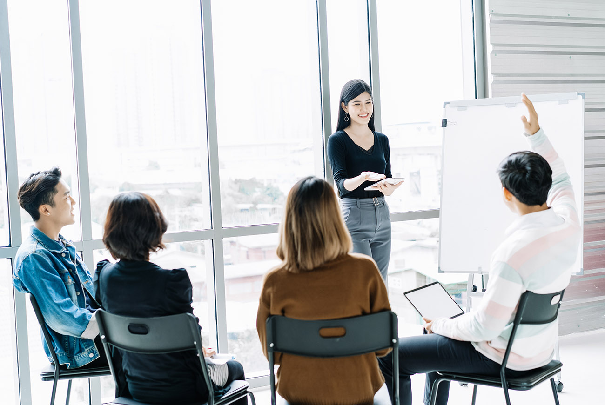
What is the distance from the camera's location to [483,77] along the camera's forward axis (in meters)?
3.48

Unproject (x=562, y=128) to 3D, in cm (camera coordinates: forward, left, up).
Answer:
(276, -145, 41)

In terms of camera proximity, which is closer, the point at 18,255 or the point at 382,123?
the point at 18,255

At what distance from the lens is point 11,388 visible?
2.55 metres

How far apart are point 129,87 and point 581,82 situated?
10.1 feet

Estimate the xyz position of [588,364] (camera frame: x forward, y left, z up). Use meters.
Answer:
(3.13, -1.81, -1.03)

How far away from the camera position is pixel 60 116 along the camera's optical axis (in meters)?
2.61

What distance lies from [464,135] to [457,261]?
0.73 m

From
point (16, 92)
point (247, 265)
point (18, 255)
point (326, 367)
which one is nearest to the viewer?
point (326, 367)

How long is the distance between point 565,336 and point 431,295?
6.82 ft

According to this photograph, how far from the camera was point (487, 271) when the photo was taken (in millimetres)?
2779

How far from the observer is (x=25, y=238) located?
2260 mm

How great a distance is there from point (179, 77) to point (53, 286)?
140 cm

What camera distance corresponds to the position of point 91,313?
2008 mm

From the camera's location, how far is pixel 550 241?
5.61 ft

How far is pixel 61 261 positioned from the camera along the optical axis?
2.09 m

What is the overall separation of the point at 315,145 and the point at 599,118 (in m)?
2.10

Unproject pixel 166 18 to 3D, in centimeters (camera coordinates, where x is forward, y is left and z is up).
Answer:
(281, 77, 105)

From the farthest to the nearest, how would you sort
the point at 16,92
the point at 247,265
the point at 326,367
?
1. the point at 247,265
2. the point at 16,92
3. the point at 326,367

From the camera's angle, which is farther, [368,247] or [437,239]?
[437,239]

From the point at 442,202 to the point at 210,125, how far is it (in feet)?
4.69

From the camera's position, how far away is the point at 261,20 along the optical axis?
3.00 m
